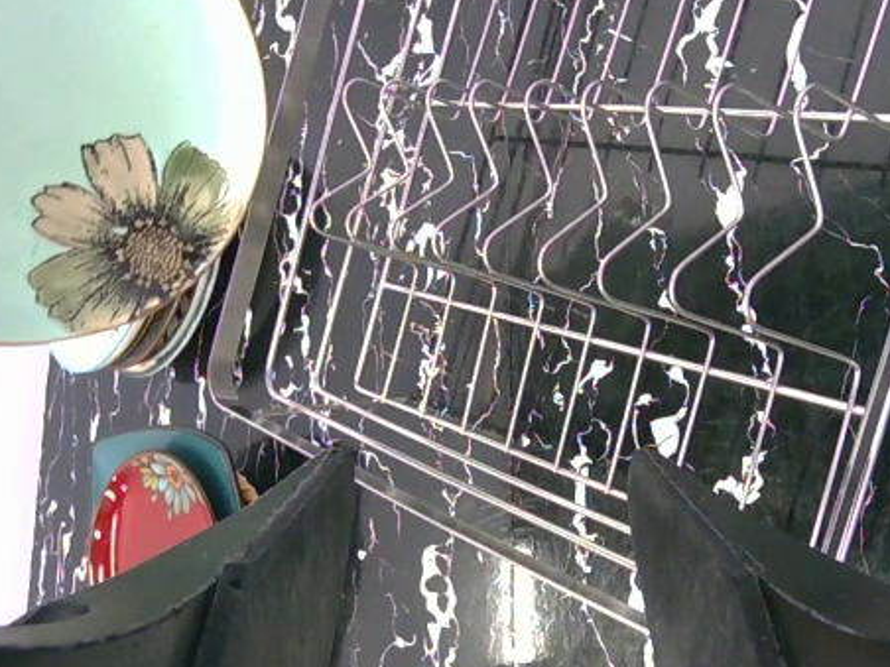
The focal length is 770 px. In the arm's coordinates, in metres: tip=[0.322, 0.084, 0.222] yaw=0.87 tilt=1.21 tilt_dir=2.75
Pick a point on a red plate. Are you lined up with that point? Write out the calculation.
Red plate: at (156, 504)
Where the gripper would land if lowered vertically: (818, 504)
Error right in the image ≈ -0.418 m
Error up in the image ≈ 0.012 m
Image right, in the arm's axes = (cos(yaw), sin(yaw)) = (cos(0.87), sin(0.87)) = (0.645, 0.764)
Image up, in the arm's axes = (-sin(yaw), cos(yaw)) = (-0.764, 0.645)
Move = error right × image right + error up × image up = -0.418 × (0.645, 0.764) + 0.012 × (-0.764, 0.645) = (-0.279, -0.312) m
Target = tip + move = (0.322, 0.084) + (-0.279, -0.312) = (0.043, -0.228) m
Length of the move = √((-0.279)² + (-0.312)²) = 0.419 m
Lined up (within 0.02 m)? 0.419 ≥ 0.02, so no
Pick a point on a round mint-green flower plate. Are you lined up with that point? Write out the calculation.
Round mint-green flower plate: at (63, 95)
Where the gripper would land if lowered vertically: (818, 504)
Error right in the image ≈ -0.218 m
Error up in the image ≈ 0.164 m
Image right, in the arm's axes = (cos(yaw), sin(yaw)) = (cos(0.87), sin(0.87)) = (0.645, 0.764)
Image up, in the arm's axes = (-sin(yaw), cos(yaw)) = (-0.764, 0.645)
Move = error right × image right + error up × image up = -0.218 × (0.645, 0.764) + 0.164 × (-0.764, 0.645) = (-0.266, -0.061) m
Target = tip + move = (0.322, 0.084) + (-0.266, -0.061) = (0.056, 0.023) m
Length of the move = √((-0.266)² + (-0.061)²) = 0.273 m
Lined up (within 0.02 m)? 0.273 ≥ 0.02, so no
